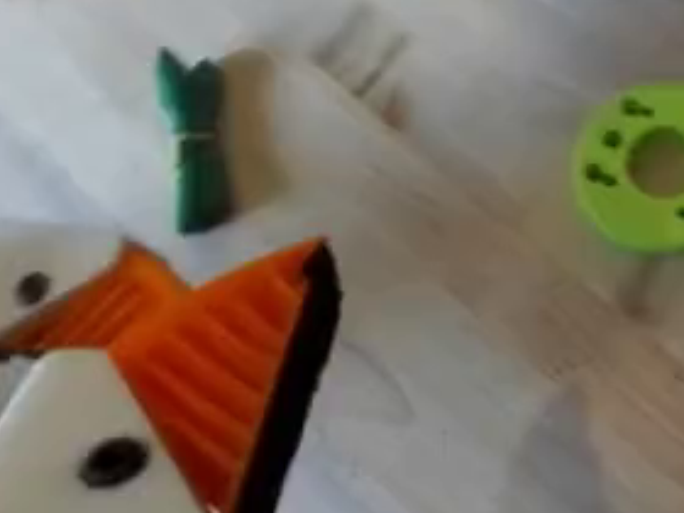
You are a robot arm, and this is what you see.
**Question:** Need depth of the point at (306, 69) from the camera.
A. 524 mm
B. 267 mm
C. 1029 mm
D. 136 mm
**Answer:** A. 524 mm

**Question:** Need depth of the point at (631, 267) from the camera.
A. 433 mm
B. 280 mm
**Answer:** A. 433 mm

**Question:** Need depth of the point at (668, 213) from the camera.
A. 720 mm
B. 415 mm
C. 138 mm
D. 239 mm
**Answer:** B. 415 mm

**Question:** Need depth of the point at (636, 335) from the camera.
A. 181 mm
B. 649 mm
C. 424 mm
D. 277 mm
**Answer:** C. 424 mm

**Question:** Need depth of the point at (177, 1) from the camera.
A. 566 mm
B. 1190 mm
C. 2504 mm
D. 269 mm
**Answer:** A. 566 mm

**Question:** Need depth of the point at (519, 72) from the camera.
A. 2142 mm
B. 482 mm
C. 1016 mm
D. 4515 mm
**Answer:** B. 482 mm

